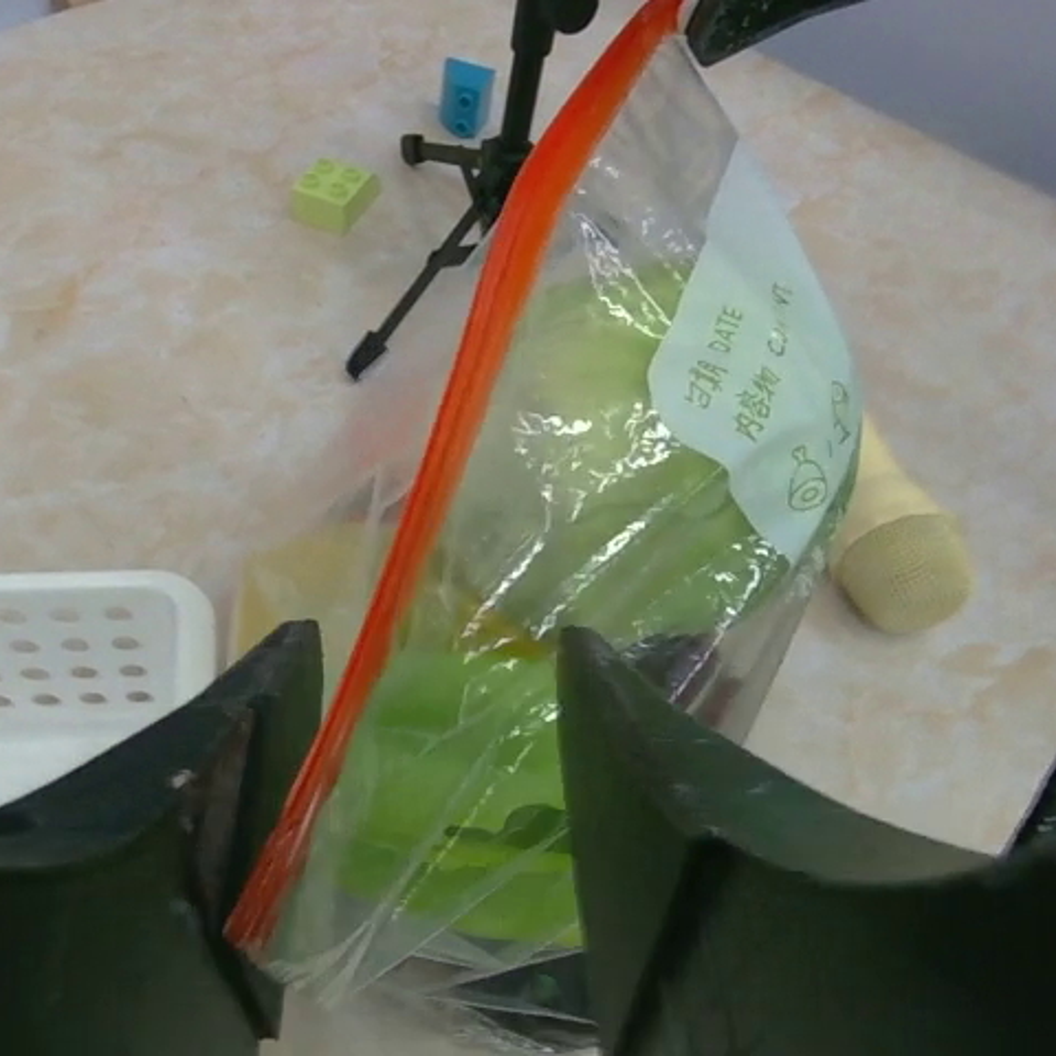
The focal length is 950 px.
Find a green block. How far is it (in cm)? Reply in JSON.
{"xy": [335, 192], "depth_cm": 49.9}
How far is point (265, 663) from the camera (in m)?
0.123
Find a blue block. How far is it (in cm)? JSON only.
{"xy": [465, 75], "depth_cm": 56.5}
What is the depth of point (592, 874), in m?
0.115
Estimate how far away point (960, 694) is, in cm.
37.2
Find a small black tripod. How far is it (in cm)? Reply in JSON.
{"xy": [489, 163], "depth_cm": 44.6}
